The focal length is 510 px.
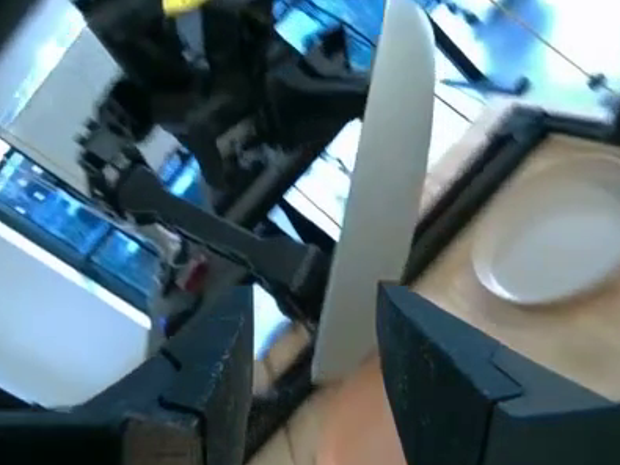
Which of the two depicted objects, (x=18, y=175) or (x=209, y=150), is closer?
(x=209, y=150)

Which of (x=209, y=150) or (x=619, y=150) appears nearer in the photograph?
(x=209, y=150)

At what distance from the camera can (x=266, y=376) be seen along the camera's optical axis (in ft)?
2.737

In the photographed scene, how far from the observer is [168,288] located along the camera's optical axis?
121.8cm

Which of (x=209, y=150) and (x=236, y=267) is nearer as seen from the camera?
(x=209, y=150)

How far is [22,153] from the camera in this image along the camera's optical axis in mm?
2923

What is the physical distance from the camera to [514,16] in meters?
2.921

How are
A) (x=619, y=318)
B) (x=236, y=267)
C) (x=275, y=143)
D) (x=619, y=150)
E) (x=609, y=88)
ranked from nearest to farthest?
(x=275, y=143) → (x=619, y=318) → (x=619, y=150) → (x=236, y=267) → (x=609, y=88)

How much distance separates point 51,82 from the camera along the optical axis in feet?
9.311

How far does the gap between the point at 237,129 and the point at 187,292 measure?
2.766 feet

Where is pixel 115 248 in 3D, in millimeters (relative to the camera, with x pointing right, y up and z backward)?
(-1395, -118, -3544)

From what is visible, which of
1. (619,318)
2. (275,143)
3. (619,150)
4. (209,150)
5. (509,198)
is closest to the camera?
(209,150)

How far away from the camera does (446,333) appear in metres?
0.082

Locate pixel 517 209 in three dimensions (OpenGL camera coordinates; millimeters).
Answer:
(249, 28, -640)

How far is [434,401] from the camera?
7.8cm

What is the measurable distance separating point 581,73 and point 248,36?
2220 millimetres

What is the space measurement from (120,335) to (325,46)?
11.568ft

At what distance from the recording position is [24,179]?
325.1 centimetres

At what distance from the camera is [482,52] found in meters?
2.921

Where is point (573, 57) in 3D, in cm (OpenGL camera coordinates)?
(114.2, 76.4, -229.2)

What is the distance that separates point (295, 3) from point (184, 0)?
10.222 ft

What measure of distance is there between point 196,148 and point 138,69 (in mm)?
107
